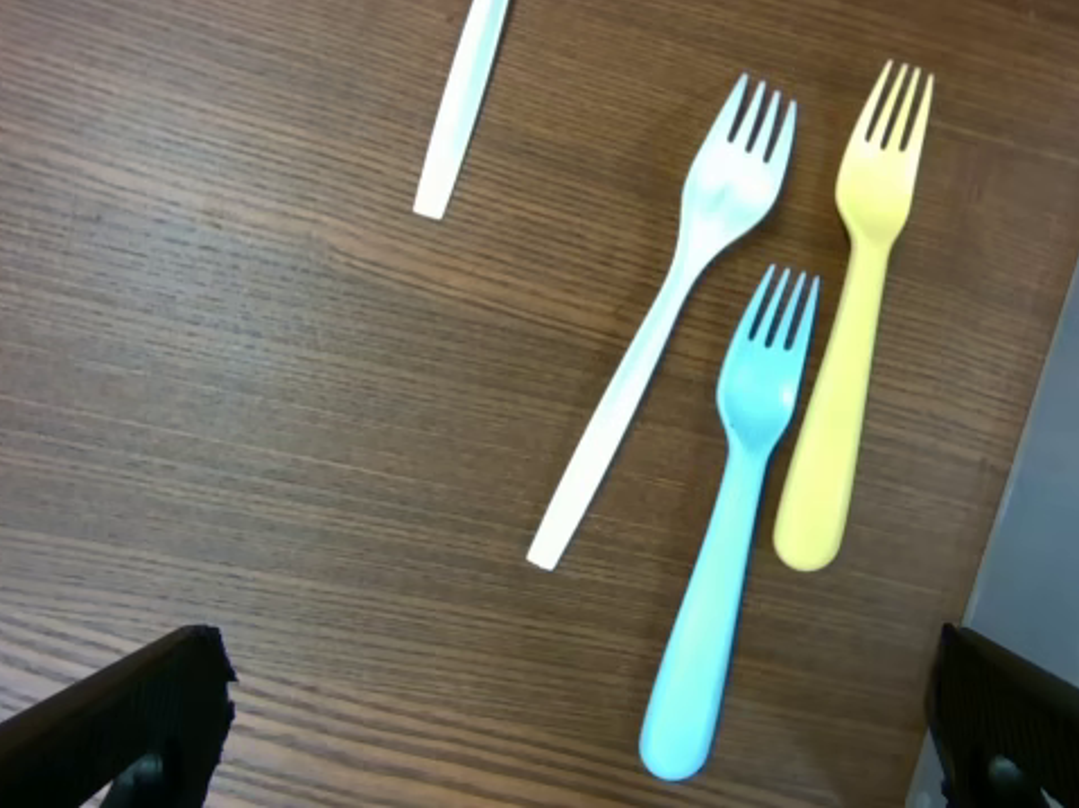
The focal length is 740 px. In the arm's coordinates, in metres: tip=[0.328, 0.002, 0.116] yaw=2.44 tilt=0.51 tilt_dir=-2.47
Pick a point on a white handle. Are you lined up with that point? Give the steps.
White handle: pixel (617, 405)
Going straight down, the gripper lands at: (532, 530)
Error right in the picture: about 0.025 m
Error up in the picture: about 0.038 m
Picture right, in the arm's axes = (cos(yaw), sin(yaw)) = (cos(2.44), sin(2.44)) = (-0.764, 0.645)
Picture up, in the arm's axes = (-sin(yaw), cos(yaw)) = (-0.645, -0.764)
Move = error right * picture right + error up * picture up = 0.025 * (-0.764, 0.645) + 0.038 * (-0.645, -0.764) = (-0.044, -0.013) m
New position = tip + move = (0.328, 0.002) + (-0.044, -0.013) = (0.284, -0.011) m
Distance to move = sqrt((-0.044)^2 + (-0.013)^2) = 0.046 m
Lined up (within 0.02 m)? 0.046 >= 0.02, so no
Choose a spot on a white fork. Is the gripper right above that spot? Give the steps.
White fork: pixel (739, 168)
Going straight down, the gripper lands at: (532, 530)
Error right in the picture: about 0.060 m
Error up in the picture: about 0.110 m
Picture right, in the arm's axes = (cos(yaw), sin(yaw)) = (cos(2.44), sin(2.44)) = (-0.764, 0.645)
Picture up, in the arm's axes = (-sin(yaw), cos(yaw)) = (-0.645, -0.764)
Move = error right * picture right + error up * picture up = 0.060 * (-0.764, 0.645) + 0.110 * (-0.645, -0.764) = (-0.117, -0.045) m
New position = tip + move = (0.328, 0.002) + (-0.117, -0.045) = (0.211, -0.043) m
Distance to move = sqrt((-0.117)^2 + (-0.045)^2) = 0.125 m
Lined up (within 0.02 m)? 0.125 >= 0.02, so no
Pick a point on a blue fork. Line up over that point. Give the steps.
Blue fork: pixel (764, 366)
Going straight down, the gripper lands at: (532, 530)
Error right in the picture: about 0.071 m
Error up in the picture: about 0.051 m
Picture right, in the arm's axes = (cos(yaw), sin(yaw)) = (cos(2.44), sin(2.44)) = (-0.764, 0.645)
Picture up, in the arm's axes = (-sin(yaw), cos(yaw)) = (-0.645, -0.764)
Move = error right * picture right + error up * picture up = 0.071 * (-0.764, 0.645) + 0.051 * (-0.645, -0.764) = (-0.087, 0.007) m
New position = tip + move = (0.328, 0.002) + (-0.087, 0.007) = (0.241, 0.009) m
Distance to move = sqrt((-0.087)^2 + 0.007^2) = 0.087 m
Lined up before moving (within 0.02 m)? 0.087 >= 0.02, so no
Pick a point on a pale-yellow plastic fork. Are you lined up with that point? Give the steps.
Pale-yellow plastic fork: pixel (883, 152)
Going straight down, the gripper lands at: (532, 530)
Error right in the picture: about 0.110 m
Error up in the picture: about 0.121 m
Picture right, in the arm's axes = (cos(yaw), sin(yaw)) = (cos(2.44), sin(2.44)) = (-0.764, 0.645)
Picture up, in the arm's axes = (-sin(yaw), cos(yaw)) = (-0.645, -0.764)
Move = error right * picture right + error up * picture up = 0.110 * (-0.764, 0.645) + 0.121 * (-0.645, -0.764) = (-0.162, -0.021) m
New position = tip + move = (0.328, 0.002) + (-0.162, -0.021) = (0.166, -0.019) m
Distance to move = sqrt((-0.162)^2 + (-0.021)^2) = 0.163 m
Lined up (within 0.02 m)? 0.163 >= 0.02, so no
